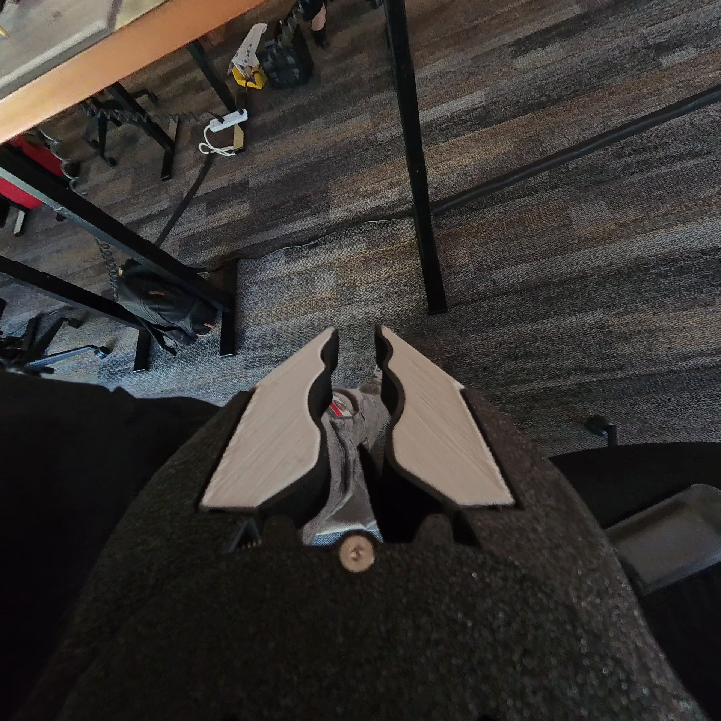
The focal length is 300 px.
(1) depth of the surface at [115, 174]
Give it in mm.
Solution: Roughly 2299mm.
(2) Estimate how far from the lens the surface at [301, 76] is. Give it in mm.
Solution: Roughly 1876mm.
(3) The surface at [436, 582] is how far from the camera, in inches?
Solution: Approximately 1.9in.
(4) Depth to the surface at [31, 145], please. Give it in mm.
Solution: I'd say 2324mm.
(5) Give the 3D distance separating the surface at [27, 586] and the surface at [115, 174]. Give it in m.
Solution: Approximately 3.127m.
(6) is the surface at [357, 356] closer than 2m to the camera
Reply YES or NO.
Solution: YES
